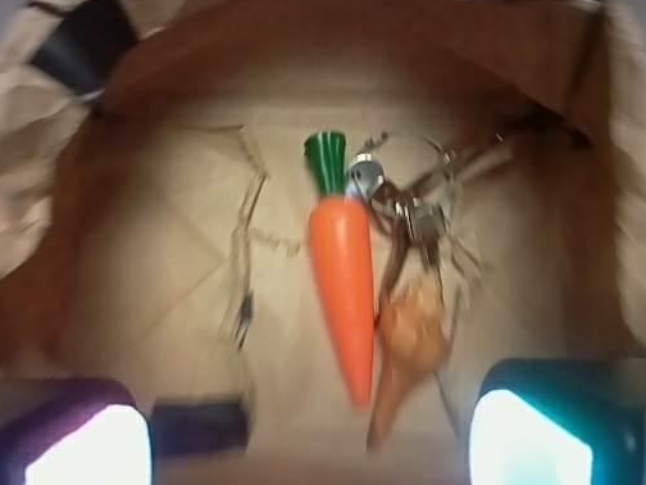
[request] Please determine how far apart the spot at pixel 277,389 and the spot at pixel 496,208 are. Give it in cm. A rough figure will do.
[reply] 14 centimetres
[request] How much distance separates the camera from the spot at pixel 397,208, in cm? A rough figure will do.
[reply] 22 centimetres
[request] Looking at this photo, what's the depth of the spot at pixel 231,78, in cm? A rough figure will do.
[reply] 22 centimetres
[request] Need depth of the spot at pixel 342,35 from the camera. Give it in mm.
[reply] 209 millimetres
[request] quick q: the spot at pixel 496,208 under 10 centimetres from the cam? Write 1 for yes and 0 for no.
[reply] 0
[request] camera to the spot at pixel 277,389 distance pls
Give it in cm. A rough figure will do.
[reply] 20 centimetres
